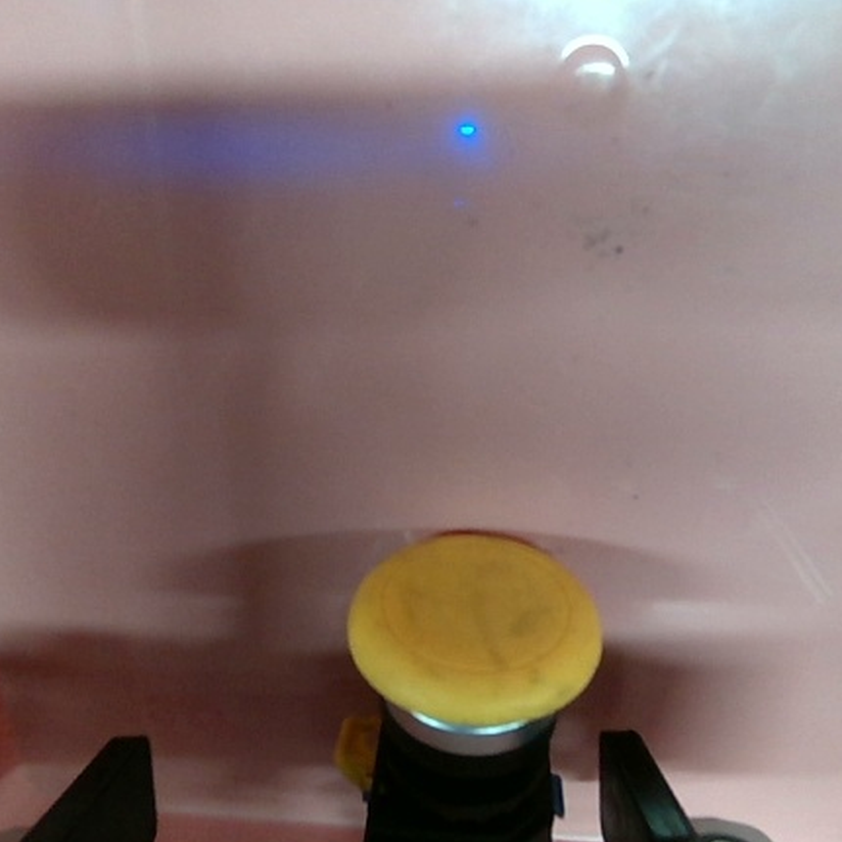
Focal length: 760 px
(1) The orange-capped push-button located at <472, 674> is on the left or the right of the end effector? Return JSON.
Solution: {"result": "right"}
